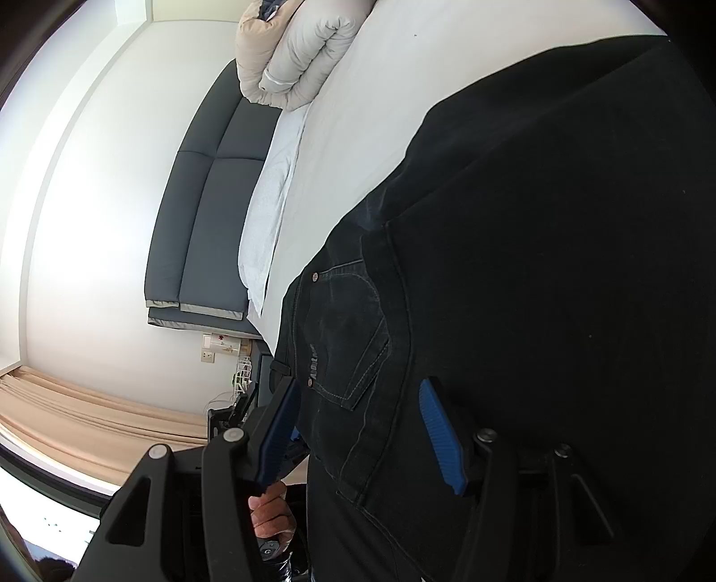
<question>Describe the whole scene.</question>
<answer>A wide-angle, tilted view shows a bedroom with black clothing spread out on a bed with a pale sheet. Two gripper jaws with blue pads reach in over the clothing, and a person's hand is visible near the bottom. Behind are a grey padded headboard, a white wall, beige curtains and a bundle of folded bedding.</answer>
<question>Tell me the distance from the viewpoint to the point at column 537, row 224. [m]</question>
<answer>0.09</answer>
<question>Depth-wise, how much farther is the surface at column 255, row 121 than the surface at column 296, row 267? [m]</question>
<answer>0.75</answer>
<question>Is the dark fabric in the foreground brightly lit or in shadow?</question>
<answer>Mostly in shadow</answer>
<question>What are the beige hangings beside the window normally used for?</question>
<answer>Blocking light and giving privacy</answer>
